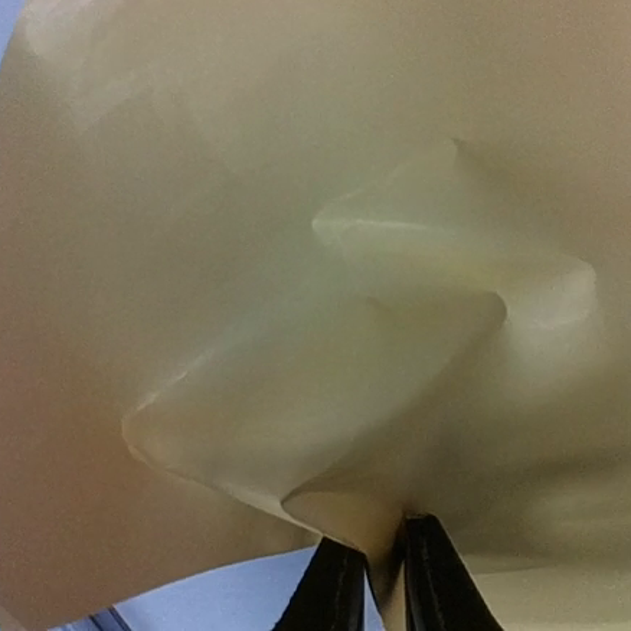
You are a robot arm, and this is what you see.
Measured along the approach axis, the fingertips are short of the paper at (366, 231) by 16mm.
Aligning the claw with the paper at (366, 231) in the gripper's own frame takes 5mm left and 59mm up.
